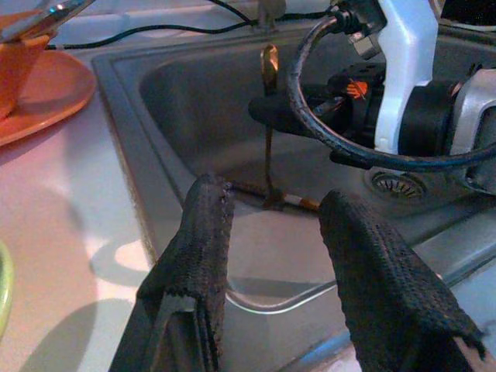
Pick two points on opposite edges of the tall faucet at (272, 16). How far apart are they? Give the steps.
Real size ≈ 3.3 cm
Opposite edges: (258, 16), (281, 16)
Size in pixels = 281 - 258 = 23 px
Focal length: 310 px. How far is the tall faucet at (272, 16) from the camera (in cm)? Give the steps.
Depth = focal length × real size / size in pixels = 310 × 3.3 / 23 = 44.5 cm
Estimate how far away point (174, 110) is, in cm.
38.7
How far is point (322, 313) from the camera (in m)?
0.113
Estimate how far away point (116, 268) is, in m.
0.136
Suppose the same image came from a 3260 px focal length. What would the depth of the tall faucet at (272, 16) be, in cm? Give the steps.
Depth = focal length × real size / size in pixels = 3260 × 3.3 / 23 = 467.7 cm
